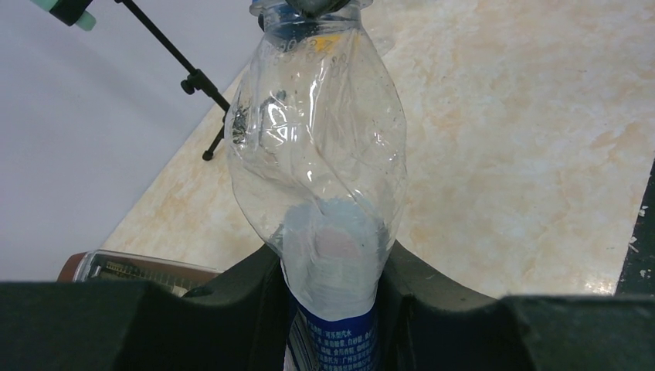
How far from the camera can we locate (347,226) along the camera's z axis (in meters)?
0.080

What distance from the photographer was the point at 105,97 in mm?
561

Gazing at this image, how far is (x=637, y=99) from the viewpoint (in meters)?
0.358

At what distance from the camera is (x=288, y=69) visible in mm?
81

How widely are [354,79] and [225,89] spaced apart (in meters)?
0.711

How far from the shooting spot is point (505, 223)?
0.347m

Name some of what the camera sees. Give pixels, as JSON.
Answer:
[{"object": "crumpled clear bottle", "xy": [317, 147]}]

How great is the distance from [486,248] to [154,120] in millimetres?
607

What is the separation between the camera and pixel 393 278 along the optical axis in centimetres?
8.8

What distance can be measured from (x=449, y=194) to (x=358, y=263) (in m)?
0.334

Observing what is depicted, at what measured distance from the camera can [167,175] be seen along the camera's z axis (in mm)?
645

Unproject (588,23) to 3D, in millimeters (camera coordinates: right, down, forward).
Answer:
(337, -213, 434)

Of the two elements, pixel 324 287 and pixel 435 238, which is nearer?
pixel 324 287

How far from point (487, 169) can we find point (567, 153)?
0.082 meters

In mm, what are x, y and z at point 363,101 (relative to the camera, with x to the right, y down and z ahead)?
(8, -21, 85)

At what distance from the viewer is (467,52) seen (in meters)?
0.494

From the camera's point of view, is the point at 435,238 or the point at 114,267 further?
the point at 435,238

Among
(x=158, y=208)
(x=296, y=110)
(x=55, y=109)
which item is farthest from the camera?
(x=158, y=208)
